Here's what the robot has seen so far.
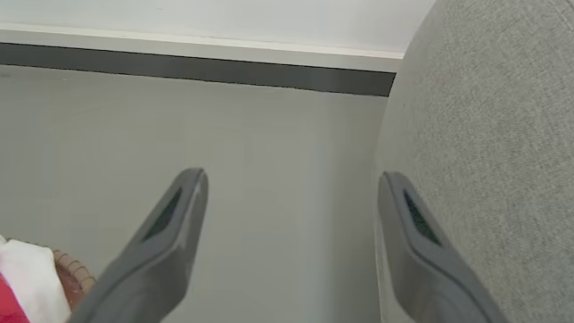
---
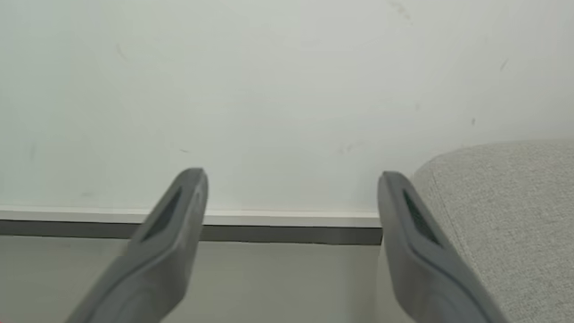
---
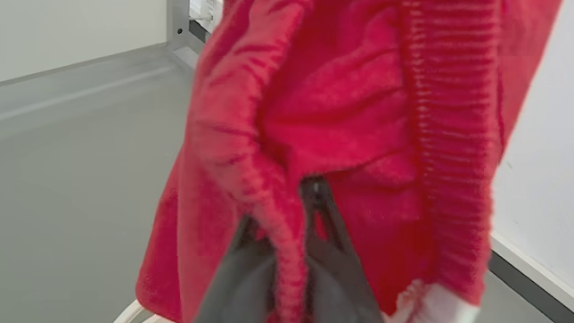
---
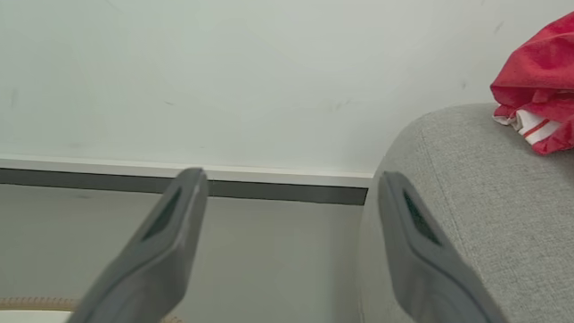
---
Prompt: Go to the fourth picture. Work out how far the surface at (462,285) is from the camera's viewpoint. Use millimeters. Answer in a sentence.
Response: The picture puts the surface at (462,285) at a depth of 75 mm.

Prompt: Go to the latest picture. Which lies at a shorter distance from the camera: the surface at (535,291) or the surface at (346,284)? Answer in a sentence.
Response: Of the surface at (535,291) and the surface at (346,284), the lower depth value goes to the surface at (535,291).

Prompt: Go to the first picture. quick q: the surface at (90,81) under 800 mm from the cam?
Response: Yes.

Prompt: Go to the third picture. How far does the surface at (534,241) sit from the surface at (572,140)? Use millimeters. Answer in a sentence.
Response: Measured in 3D, the distance from the surface at (572,140) to the surface at (534,241) is 178 mm.

